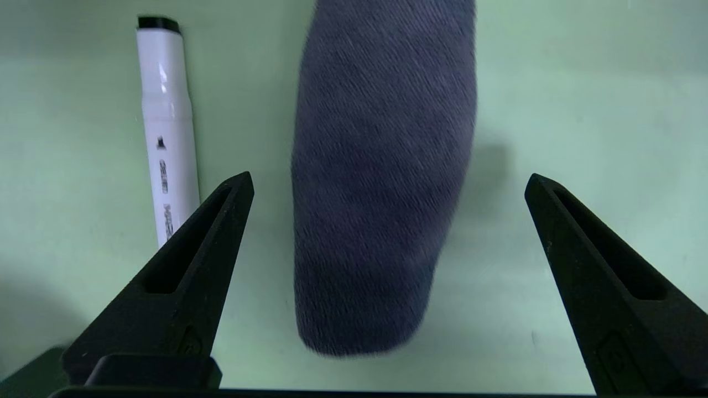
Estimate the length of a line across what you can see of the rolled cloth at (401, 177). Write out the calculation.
Real size: about 5.5 cm
Edges: (291, 168), (463, 183)
Size in pixels = sqrt((463 - 291)^2 + (183 - 168)^2) = 173 px
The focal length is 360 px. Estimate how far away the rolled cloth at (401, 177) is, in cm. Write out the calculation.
Depth = focal length * real size / size in pixels = 360 * 5.5 / 173 = 11.4 cm
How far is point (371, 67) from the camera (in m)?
0.10
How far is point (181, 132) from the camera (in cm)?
14.0
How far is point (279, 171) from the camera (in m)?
0.15
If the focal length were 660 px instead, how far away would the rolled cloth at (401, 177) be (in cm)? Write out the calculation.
Depth = focal length * real size / size in pixels = 660 * 5.5 / 173 = 21.0 cm
